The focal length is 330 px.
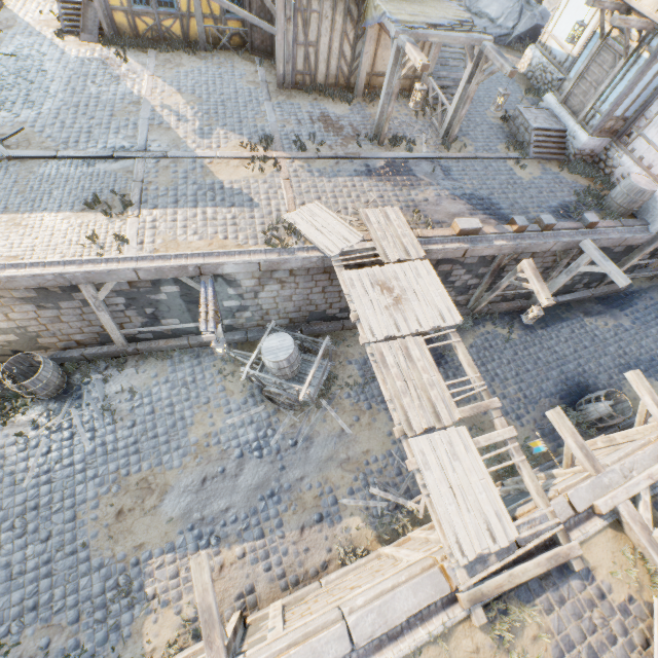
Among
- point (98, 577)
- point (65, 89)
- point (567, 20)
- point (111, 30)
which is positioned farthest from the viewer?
point (567, 20)

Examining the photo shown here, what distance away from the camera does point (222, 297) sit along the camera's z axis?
30.4 ft

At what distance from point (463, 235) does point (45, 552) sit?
13182 millimetres

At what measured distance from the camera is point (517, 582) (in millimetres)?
5371

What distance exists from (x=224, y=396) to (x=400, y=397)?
18.2 feet

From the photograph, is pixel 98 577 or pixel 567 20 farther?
pixel 567 20

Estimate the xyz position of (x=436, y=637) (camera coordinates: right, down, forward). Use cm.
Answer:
(165, 474, 504)

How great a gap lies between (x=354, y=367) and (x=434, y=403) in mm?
4297

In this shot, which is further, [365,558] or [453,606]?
[365,558]

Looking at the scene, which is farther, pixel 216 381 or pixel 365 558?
pixel 216 381

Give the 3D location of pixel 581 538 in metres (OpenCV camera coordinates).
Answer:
(4.57, 3.79, 5.96)

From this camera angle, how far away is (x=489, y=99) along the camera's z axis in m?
14.9

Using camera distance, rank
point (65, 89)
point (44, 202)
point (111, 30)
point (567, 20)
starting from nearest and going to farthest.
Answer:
point (44, 202)
point (65, 89)
point (111, 30)
point (567, 20)

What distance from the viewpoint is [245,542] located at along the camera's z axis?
8.03 m

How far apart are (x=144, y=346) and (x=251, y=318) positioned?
128 inches

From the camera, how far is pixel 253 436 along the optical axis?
930 cm

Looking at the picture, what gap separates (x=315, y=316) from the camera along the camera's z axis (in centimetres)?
1077

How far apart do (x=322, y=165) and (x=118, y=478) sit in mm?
10730

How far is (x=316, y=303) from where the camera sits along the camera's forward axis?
1033 cm

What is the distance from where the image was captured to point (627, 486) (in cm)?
639

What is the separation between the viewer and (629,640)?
536 centimetres

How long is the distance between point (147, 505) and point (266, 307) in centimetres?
593

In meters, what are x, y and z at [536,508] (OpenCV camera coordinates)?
(3.89, 3.37, 6.18)
